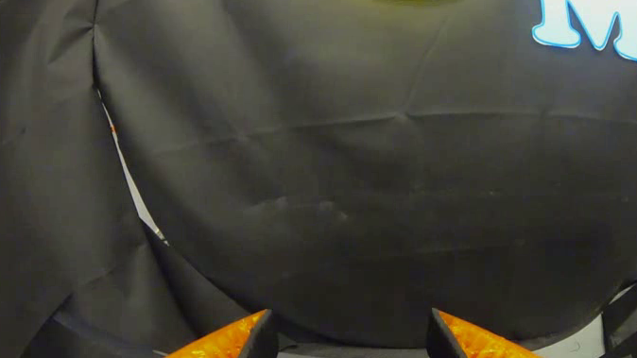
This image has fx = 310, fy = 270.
<question>How far is point x=310, y=169 to point x=521, y=86?
1. 485 mm
2. 120 mm
3. 191 mm
4. 305 mm</question>
<answer>1</answer>
<question>At what distance from the camera does point x=521, y=86 appear?
1. 507 mm
2. 773 mm
3. 1179 mm</question>
<answer>1</answer>
<question>Say the depth of point x=546, y=94.
1. 496 mm
2. 254 mm</question>
<answer>1</answer>
<question>distance from camera to point x=413, y=279?
1. 1586 mm
2. 351 mm
3. 746 mm</question>
<answer>3</answer>
<question>What is the direct line distance between point x=345, y=12 and point x=546, y=94?
1. 714 mm
2. 285 mm
3. 1130 mm
4. 451 mm</question>
<answer>4</answer>
<question>Checking: how far is point x=289, y=212 from point x=413, y=279?
1. 816 mm
2. 1723 mm
3. 386 mm
4. 183 mm</question>
<answer>3</answer>
<question>Looking at this photo, what's the depth of point x=345, y=12?
1. 511 mm
2. 239 mm</question>
<answer>1</answer>
<question>Is the camera more than 300 mm away from point x=310, y=169?
1. No
2. Yes</question>
<answer>2</answer>
